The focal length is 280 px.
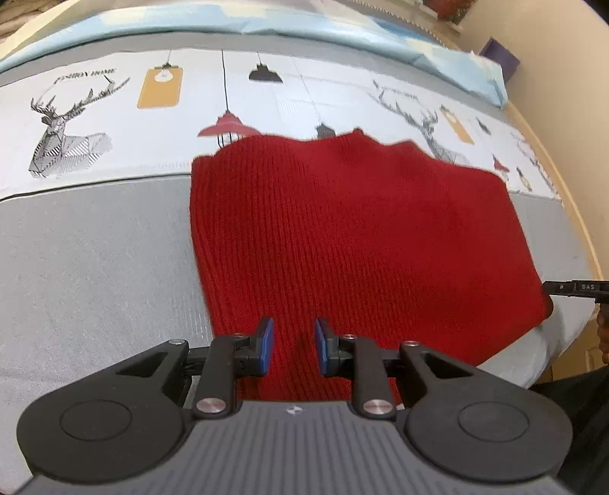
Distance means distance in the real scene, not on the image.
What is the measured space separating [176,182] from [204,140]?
0.236 ft

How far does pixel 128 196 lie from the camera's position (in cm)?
24.9

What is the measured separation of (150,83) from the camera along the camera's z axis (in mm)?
326

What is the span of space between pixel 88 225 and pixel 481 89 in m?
1.156

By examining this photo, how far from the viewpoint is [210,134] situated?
0.312 metres

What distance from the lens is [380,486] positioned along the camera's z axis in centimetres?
3.6

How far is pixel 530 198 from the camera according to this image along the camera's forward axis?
1.737 feet

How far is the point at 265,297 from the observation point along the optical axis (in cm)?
20.3

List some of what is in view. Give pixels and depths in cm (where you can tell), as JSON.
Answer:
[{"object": "grey band", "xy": [95, 244]}, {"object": "red knitted garment", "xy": [343, 237]}, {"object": "light blue cloth", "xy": [267, 26], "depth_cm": 47.9}]

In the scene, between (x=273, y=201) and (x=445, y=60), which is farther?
(x=445, y=60)

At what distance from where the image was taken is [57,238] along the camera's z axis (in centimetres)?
20.7

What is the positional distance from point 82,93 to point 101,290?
33.1 cm

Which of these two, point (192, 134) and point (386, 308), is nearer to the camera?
point (386, 308)

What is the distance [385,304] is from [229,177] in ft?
0.565

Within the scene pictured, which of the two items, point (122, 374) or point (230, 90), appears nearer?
point (122, 374)

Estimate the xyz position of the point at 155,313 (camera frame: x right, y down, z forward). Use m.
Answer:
(-0.119, 0.048, 0.214)

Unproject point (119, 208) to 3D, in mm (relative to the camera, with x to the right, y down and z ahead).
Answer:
(-178, -48, 241)

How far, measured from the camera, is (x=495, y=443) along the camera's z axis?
0.040 meters
